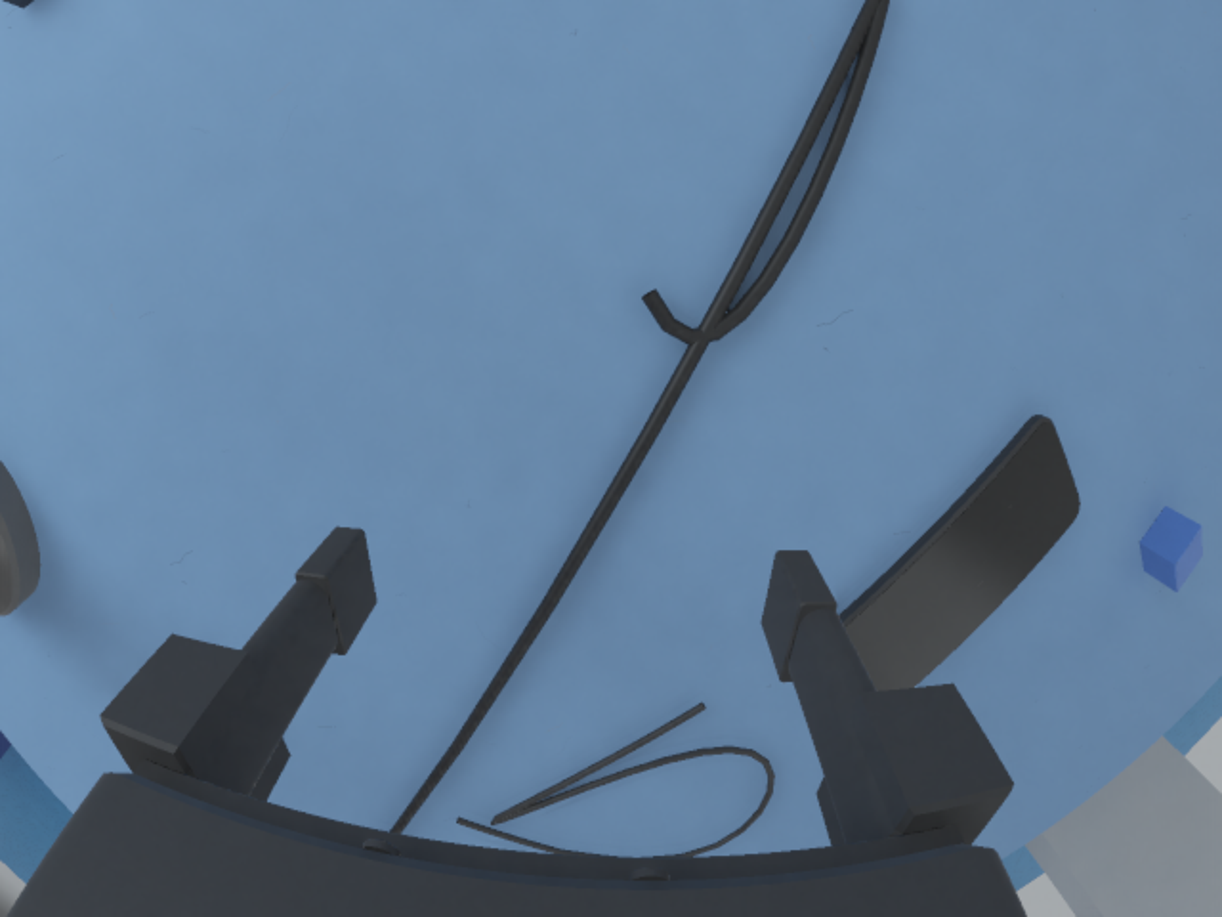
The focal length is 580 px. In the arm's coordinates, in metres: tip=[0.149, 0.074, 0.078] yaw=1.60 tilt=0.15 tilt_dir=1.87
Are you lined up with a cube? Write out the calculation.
Cube: pixel (1171, 549)
Going straight down, the gripper lands at: (555, 490)
Gap right in the image ≈ 0.375 m
Gap up in the image ≈ -0.042 m
Image right, in the arm's axes = (cos(yaw), sin(yaw)) = (cos(1.60), sin(1.60)) = (-0.029, 1.000)
Image up, in the arm's axes = (-sin(yaw), cos(yaw)) = (-1.000, -0.029)
Move = gap right * image right + gap up * image up = 0.375 * (-0.029, 1.000) + (-0.042) * (-1.000, -0.029) = (0.031, 0.376) m
New position = tip + move = (0.149, 0.074) + (0.031, 0.376) = (0.180, 0.450) m
Distance to move = sqrt(0.031^2 + 0.376^2) = 0.377 m
Lined up (within 0.02 m)? 0.377 >= 0.02, so no
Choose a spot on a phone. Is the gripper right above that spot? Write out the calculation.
Phone: pixel (967, 560)
Going straight down, the gripper lands at: (555, 490)
Gap right in the image ≈ 0.184 m
Gap up in the image ≈ -0.035 m
Image right, in the arm's axes = (cos(yaw), sin(yaw)) = (cos(1.60), sin(1.60)) = (-0.029, 1.000)
Image up, in the arm's axes = (-sin(yaw), cos(yaw)) = (-1.000, -0.029)
Move = gap right * image right + gap up * image up = 0.184 * (-0.029, 1.000) + (-0.035) * (-1.000, -0.029) = (0.030, 0.185) m
New position = tip + move = (0.149, 0.074) + (0.030, 0.185) = (0.179, 0.259) m
Distance to move = sqrt(0.030^2 + 0.185^2) = 0.187 m
Lined up (within 0.02 m)? 0.187 >= 0.02, so no
